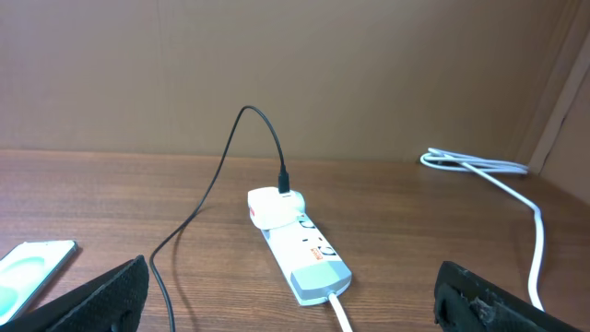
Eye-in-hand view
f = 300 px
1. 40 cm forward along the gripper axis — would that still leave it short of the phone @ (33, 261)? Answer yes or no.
No
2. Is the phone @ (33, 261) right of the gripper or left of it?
Looks like left.
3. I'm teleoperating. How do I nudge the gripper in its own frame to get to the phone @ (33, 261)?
The gripper should go 29.4 cm to the left, 16.7 cm down and 18.6 cm forward.
